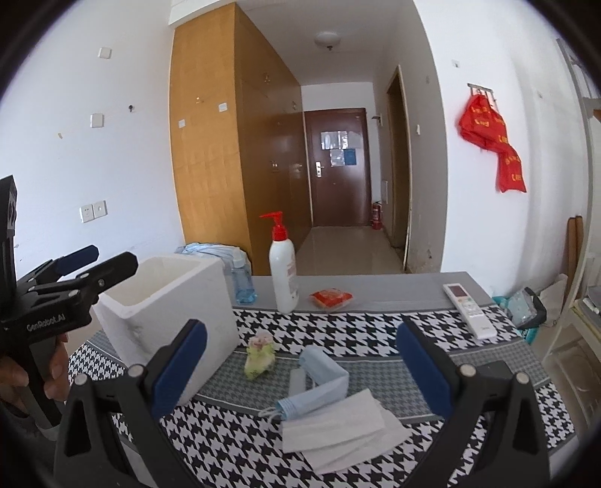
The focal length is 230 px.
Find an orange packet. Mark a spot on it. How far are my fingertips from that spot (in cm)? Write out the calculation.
Where the fingertips would meet: at (302, 318), depth ~ 12.9 cm
Orange packet: at (331, 296), depth ~ 45.7 cm
Ahead = object depth - fingertip depth = 45.7 - 12.9 = 32.8 cm
Right of the fingertips ~ 6.0 cm
Down from the fingertips ~ 4.6 cm
Distance = sqrt(ahead**2 + right**2 + down**2) = sqrt(32.8**2 + 6.0**2 + 4.6**2) = 33.7 cm
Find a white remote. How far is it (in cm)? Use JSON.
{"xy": [469, 309], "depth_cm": 34.9}
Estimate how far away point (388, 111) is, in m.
2.197
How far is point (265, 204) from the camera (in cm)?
182.7
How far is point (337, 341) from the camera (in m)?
0.365
